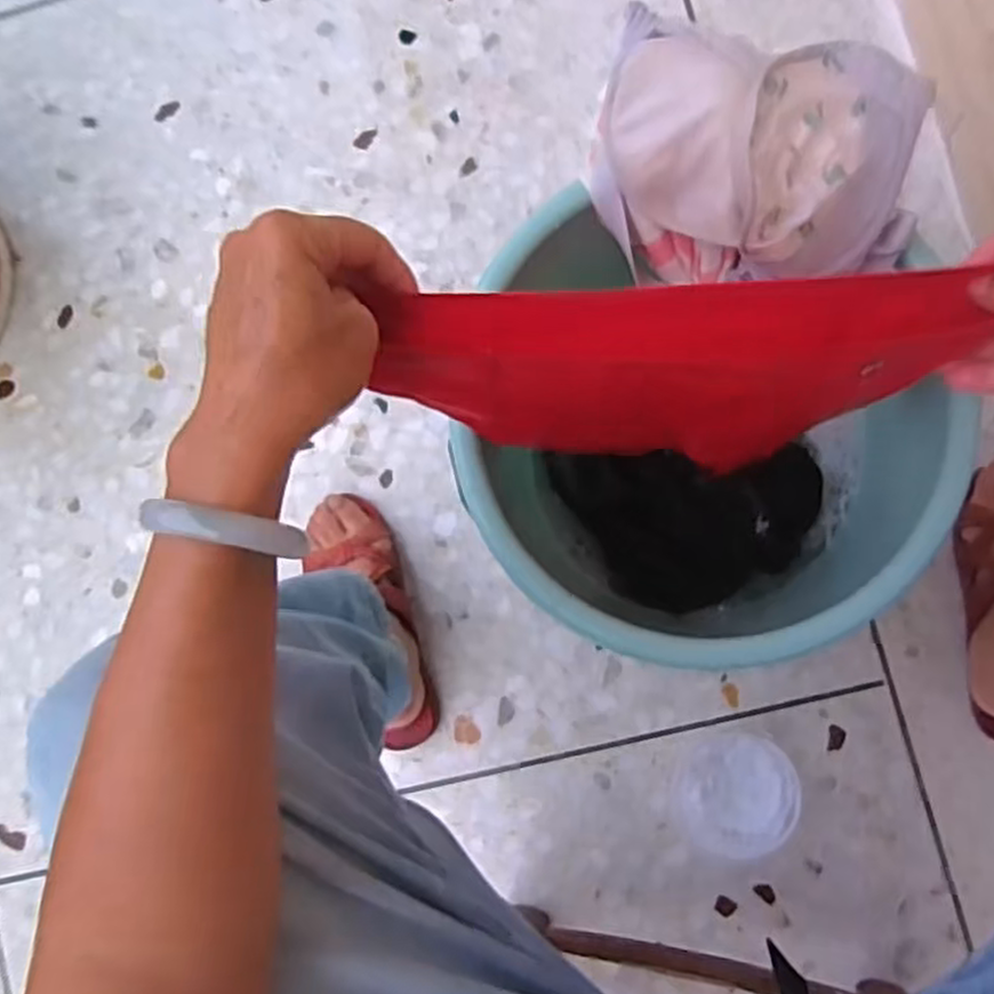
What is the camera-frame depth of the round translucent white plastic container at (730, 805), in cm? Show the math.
Edge pixels: (741, 732), (741, 862)
Physical span across the view ≈ 11.9 cm
Apparent span = 862 − 732 = 130 px
Focal length ≈ 810 px
Depth = focal length × physical span ÷ apparent span = 810 × 11.9 ÷ 130 = 74.1 cm
